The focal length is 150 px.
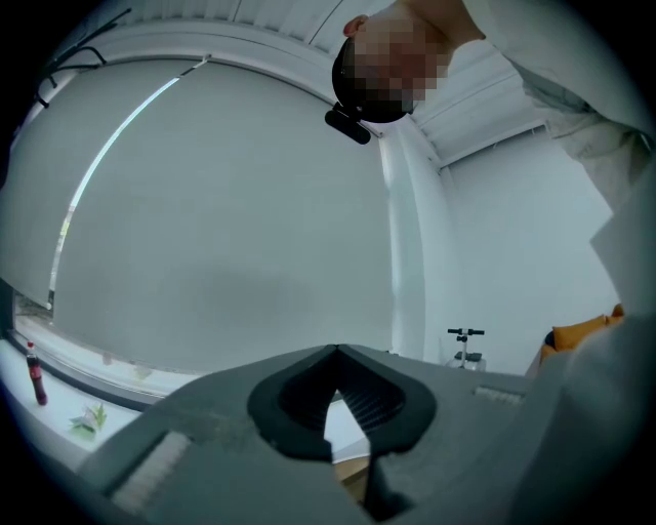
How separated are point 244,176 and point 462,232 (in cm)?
194.9

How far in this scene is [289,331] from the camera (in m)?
0.548

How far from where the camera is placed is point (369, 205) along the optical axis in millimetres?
935

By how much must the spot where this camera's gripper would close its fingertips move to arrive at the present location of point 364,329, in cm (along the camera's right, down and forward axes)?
(16.7, 28.1, 64.2)

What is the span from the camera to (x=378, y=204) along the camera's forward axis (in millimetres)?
997

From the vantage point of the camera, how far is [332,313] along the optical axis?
2.186ft

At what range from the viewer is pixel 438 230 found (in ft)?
3.497

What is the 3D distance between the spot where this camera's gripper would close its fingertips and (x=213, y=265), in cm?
52.1

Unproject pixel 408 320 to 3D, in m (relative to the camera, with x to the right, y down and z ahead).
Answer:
(0.458, 0.326, 0.822)

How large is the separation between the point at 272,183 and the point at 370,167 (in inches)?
31.59

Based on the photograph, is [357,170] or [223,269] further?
[357,170]

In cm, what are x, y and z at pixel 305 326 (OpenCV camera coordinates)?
(-9.8, 24.6, 58.7)

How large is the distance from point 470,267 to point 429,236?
33.14 inches

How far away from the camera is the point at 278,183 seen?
2.033ft

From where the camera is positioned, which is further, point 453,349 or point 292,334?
point 453,349

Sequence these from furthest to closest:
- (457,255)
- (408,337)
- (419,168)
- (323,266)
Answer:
(457,255) > (419,168) > (408,337) > (323,266)

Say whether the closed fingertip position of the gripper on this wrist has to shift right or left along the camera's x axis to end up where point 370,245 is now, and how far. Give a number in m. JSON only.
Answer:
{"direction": "right", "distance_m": 0.225}

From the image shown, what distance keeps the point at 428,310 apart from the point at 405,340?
229mm

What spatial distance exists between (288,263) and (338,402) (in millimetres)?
795

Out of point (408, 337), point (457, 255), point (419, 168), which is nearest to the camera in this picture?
point (408, 337)

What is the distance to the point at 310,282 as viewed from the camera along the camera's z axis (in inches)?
24.84

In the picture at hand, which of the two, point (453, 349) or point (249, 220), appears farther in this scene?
point (453, 349)

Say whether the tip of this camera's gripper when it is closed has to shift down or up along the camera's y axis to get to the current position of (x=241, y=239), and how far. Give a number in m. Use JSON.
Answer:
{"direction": "up", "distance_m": 0.146}

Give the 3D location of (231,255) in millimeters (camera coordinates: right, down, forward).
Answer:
(-344, -32, 480)

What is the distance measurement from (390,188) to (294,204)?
2.683ft

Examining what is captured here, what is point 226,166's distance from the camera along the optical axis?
19.63 inches

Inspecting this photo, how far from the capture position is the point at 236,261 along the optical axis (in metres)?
0.487
